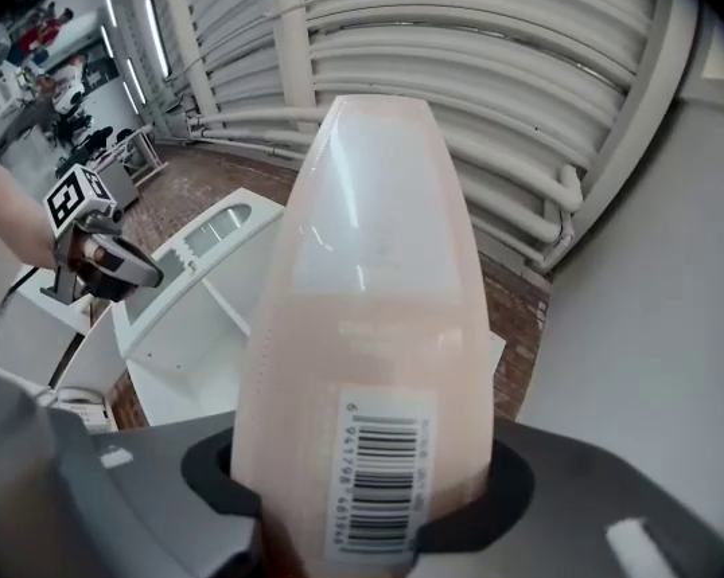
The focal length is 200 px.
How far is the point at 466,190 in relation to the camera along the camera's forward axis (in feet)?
2.486

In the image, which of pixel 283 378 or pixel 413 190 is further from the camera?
pixel 413 190

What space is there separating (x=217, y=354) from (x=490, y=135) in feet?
4.996

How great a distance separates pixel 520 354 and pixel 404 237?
88.9 cm

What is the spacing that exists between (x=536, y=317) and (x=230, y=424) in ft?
3.573

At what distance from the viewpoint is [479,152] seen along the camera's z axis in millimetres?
630

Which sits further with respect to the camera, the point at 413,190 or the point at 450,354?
the point at 413,190

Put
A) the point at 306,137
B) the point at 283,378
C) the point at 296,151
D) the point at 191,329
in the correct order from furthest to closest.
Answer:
1. the point at 296,151
2. the point at 306,137
3. the point at 191,329
4. the point at 283,378

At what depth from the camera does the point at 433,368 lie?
0.060 metres

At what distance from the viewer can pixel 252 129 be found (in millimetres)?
1329

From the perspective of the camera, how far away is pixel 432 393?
57mm

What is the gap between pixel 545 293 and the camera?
82.2cm

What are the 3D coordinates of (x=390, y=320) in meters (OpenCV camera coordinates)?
(0.010, 0.010, 0.066)

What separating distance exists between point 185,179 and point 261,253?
6.619ft

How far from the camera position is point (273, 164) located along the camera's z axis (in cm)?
149.8

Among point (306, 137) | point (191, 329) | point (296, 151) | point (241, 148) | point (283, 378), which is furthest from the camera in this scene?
point (241, 148)

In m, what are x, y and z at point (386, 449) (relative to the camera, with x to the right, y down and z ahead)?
(0.008, 0.047, 0.049)

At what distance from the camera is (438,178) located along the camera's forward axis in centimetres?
9.9

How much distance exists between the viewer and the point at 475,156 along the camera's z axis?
0.645 meters

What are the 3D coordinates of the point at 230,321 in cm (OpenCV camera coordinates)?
(-46.0, 11.0, 63.0)

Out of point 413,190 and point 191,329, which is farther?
point 191,329

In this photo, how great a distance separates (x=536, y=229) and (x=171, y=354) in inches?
53.45

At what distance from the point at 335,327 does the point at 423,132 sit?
136 millimetres
